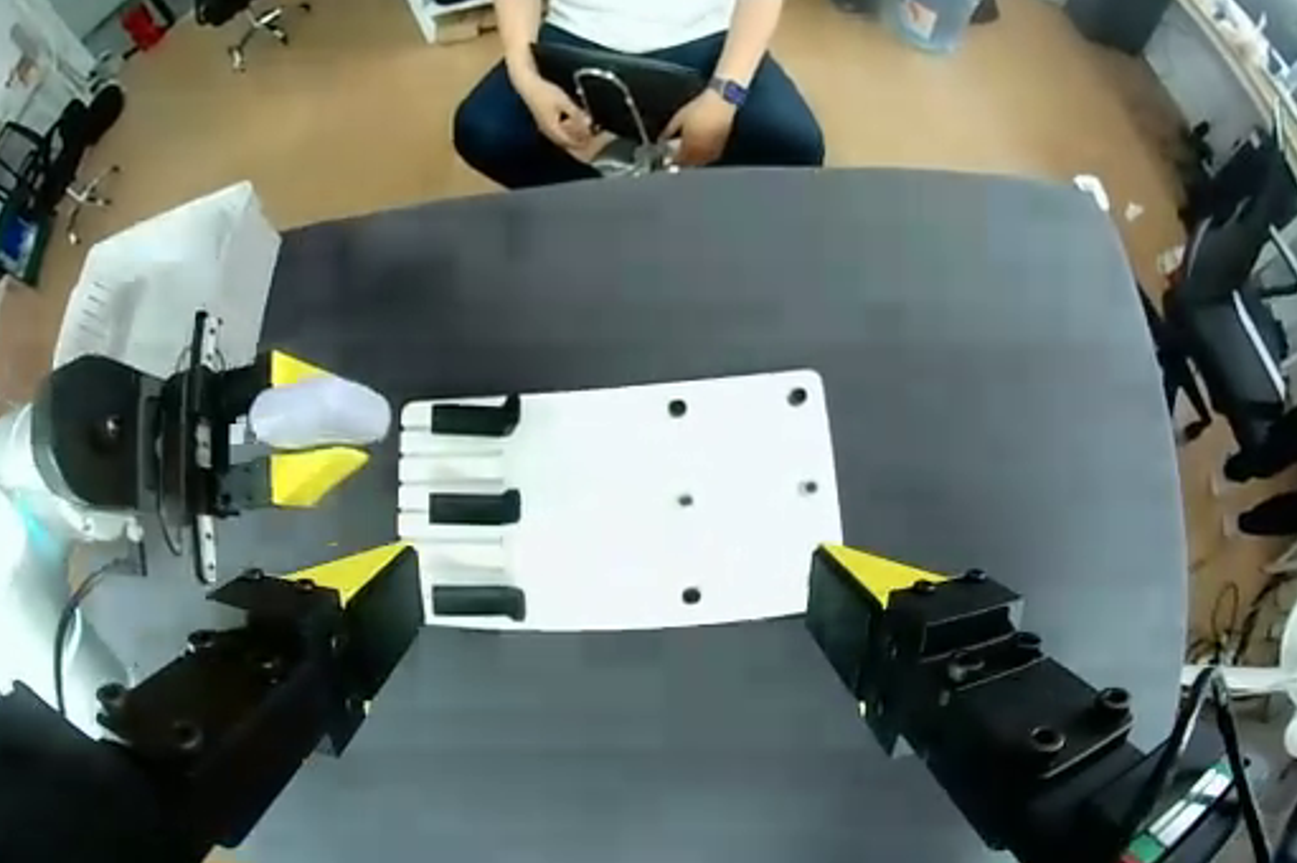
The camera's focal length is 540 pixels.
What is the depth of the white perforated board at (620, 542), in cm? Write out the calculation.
Actual size ≈ 16.0 cm
Edge pixels: (608, 388), (628, 629)
Size in pixels = √((628 − 608)² + (629 − 388)²) = 242 px
Depth = focal length × actual size / size in pixels = 540 × 16.0 / 242 = 35.7 cm
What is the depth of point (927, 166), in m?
1.30
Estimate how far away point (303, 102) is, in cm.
164.2
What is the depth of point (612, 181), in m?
0.43
